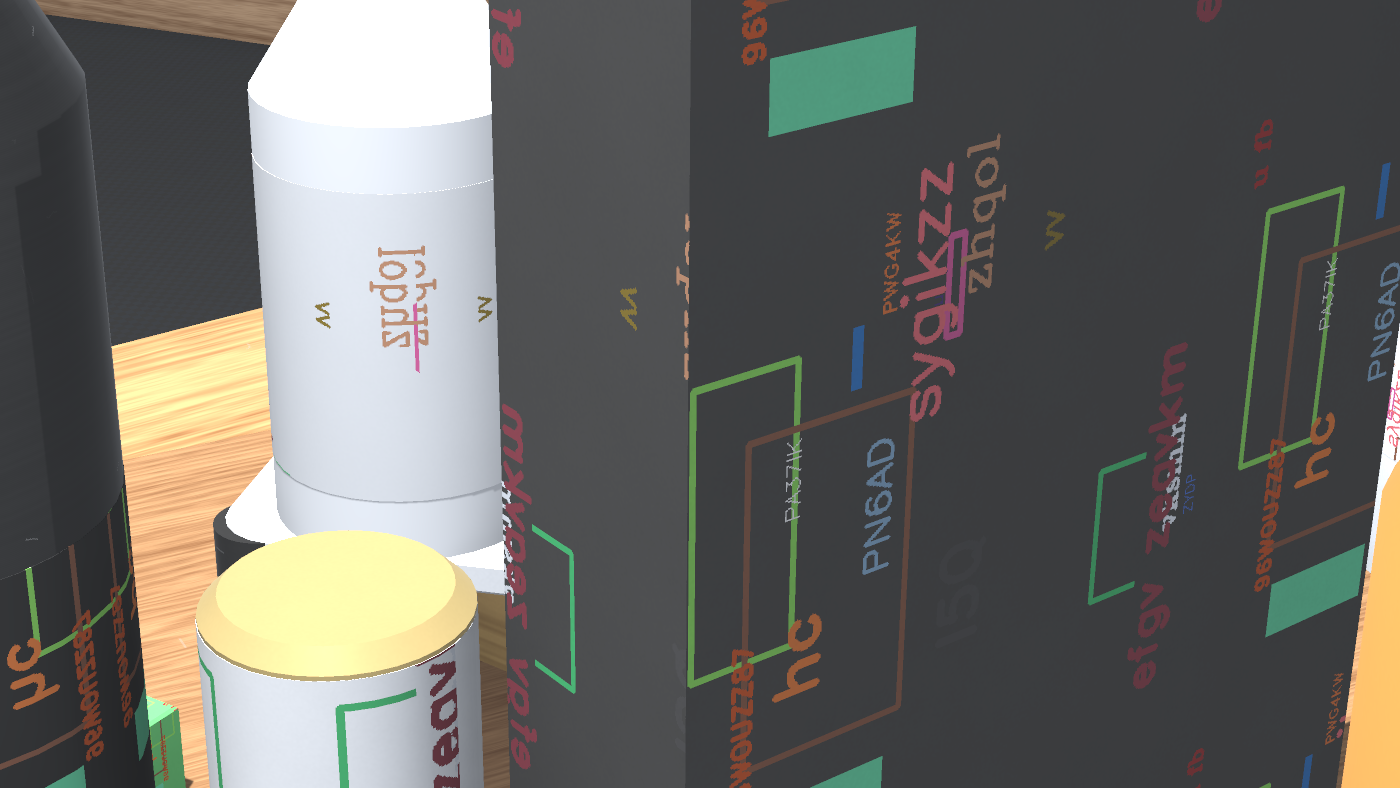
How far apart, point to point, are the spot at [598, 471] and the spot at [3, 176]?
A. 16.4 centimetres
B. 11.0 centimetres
B. 11.0 centimetres
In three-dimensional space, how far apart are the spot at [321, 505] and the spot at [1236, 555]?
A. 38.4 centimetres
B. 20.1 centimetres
B. 20.1 centimetres
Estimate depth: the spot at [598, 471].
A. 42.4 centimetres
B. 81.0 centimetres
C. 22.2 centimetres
A. 42.4 centimetres
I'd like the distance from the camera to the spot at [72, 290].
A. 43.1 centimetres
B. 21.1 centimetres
A. 43.1 centimetres
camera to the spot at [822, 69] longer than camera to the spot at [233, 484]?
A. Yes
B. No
B. No
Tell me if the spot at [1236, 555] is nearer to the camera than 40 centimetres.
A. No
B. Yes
A. No
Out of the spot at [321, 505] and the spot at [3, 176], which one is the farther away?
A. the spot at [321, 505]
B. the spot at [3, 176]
A. the spot at [321, 505]
